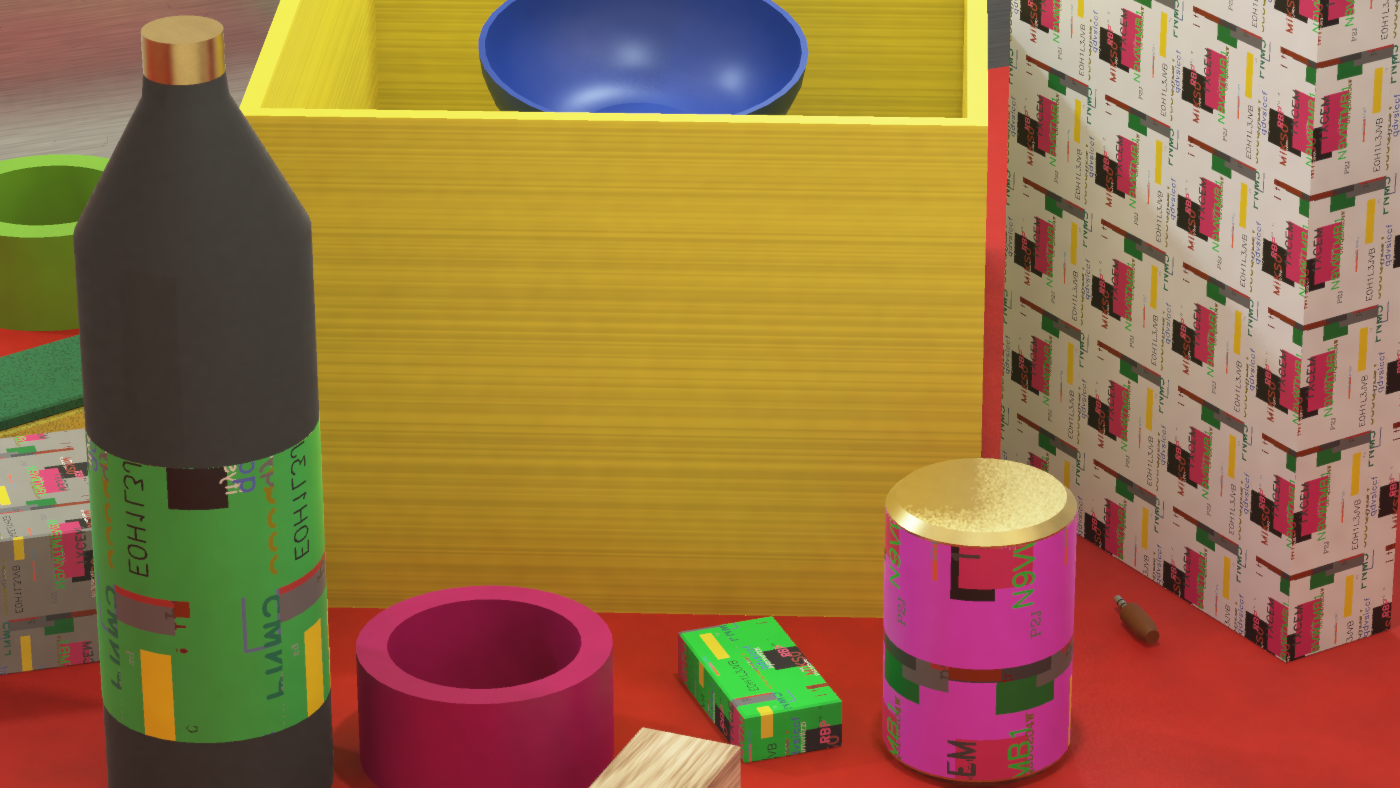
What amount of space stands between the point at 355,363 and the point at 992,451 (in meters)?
0.330

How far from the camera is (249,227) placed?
1.754 metres

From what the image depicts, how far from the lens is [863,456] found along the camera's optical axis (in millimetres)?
1974

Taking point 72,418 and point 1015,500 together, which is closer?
point 1015,500

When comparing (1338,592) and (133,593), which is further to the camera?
(1338,592)

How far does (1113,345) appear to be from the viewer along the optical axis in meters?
2.018

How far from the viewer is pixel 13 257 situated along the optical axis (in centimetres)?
226.4

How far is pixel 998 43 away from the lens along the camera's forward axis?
2713mm

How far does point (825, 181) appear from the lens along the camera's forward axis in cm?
192.5

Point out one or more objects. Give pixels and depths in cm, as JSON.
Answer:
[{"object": "can", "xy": [978, 621], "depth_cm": 183.9}]

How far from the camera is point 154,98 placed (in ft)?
5.745

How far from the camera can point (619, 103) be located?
2233 millimetres

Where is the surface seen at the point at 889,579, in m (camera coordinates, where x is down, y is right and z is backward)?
(0.072, 0.073, -1.862)

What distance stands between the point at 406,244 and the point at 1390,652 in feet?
1.429

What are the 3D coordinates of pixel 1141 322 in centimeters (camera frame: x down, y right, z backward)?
(-3.0, 18.3, -199.7)

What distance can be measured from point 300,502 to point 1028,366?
0.401 m

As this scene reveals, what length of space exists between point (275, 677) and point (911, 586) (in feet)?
0.804

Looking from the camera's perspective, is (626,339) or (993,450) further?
(993,450)
